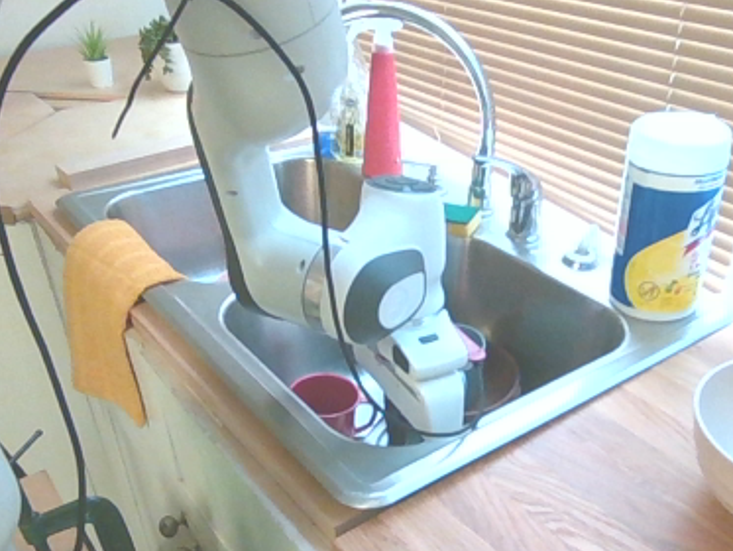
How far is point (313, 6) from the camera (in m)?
0.482
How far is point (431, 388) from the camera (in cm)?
77.0
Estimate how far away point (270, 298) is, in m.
0.710
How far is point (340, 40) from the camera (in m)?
0.518
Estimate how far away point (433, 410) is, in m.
0.776
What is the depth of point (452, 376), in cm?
78.1
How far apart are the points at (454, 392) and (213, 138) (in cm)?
33.3
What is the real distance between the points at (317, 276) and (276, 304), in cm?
5.9
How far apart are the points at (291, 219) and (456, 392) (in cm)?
23.2
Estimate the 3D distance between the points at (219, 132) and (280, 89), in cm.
8.6
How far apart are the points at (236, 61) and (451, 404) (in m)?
0.394
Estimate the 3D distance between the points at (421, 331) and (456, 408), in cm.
8.5
